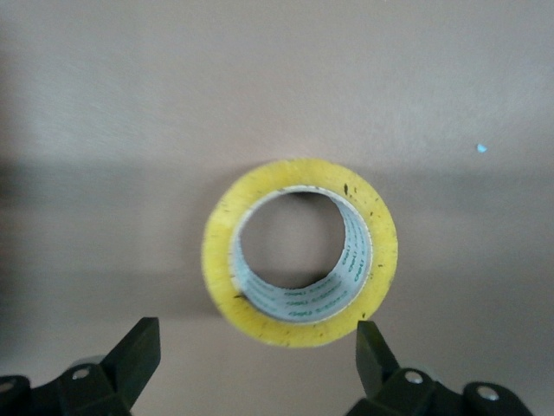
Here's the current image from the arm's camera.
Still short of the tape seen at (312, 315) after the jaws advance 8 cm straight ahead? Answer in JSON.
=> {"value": false}
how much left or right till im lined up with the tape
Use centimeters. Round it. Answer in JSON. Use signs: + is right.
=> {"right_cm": 3}
